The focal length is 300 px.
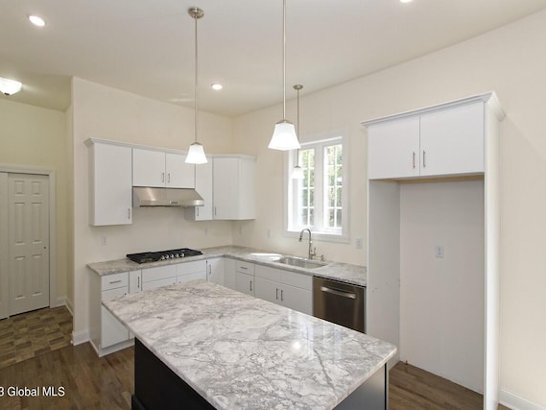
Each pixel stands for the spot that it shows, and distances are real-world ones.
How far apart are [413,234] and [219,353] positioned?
92.9 inches

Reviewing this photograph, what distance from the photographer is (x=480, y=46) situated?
2569 millimetres

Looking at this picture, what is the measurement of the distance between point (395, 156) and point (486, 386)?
5.97 ft

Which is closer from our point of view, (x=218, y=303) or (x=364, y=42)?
(x=218, y=303)

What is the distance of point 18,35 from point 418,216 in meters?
4.04

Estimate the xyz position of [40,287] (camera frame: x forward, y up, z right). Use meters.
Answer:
(4.69, -1.30, -3.64)

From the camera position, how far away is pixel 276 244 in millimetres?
4398

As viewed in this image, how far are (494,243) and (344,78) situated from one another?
230cm

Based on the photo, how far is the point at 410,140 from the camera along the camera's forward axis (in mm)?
2451

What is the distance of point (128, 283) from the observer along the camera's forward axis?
3385 mm

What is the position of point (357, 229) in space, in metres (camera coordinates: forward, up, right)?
(3.41, -0.28, 0.97)

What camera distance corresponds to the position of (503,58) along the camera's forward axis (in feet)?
8.05

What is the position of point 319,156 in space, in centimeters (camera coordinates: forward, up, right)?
(390, 64, 61)

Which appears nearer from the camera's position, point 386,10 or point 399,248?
point 386,10

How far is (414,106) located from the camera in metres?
2.98

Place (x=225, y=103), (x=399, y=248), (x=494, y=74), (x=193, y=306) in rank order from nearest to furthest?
(x=193, y=306) → (x=494, y=74) → (x=399, y=248) → (x=225, y=103)

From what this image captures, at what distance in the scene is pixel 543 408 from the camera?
7.29 ft

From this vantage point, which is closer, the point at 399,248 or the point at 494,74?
the point at 494,74

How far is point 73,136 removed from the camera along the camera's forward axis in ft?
11.7

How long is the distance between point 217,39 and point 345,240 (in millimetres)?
2489

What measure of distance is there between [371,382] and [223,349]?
74 centimetres

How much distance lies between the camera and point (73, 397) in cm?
257

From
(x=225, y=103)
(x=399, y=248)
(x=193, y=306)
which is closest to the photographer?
(x=193, y=306)
